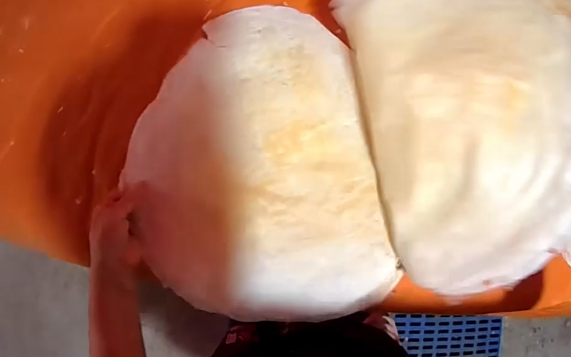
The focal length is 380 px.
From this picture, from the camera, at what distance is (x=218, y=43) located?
1.400 feet

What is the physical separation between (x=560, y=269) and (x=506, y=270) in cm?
19.6

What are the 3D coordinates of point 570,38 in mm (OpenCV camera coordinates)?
(317, -155, 317)

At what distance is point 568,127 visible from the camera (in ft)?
1.061

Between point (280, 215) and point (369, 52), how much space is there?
21.1 centimetres

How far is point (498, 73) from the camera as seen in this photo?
0.354 meters

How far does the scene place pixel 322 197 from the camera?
1.401 feet

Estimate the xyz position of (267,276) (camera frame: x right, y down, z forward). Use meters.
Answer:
(-0.022, 0.112, 0.426)

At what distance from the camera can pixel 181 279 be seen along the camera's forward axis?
0.411 meters

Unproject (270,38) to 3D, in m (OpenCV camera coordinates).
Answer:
(-0.020, -0.166, 0.430)

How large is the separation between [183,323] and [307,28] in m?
1.028

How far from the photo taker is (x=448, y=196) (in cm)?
37.7

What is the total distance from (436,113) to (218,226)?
269mm

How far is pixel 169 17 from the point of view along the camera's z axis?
1.662ft

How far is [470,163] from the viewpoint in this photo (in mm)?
361

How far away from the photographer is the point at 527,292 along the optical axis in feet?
1.475
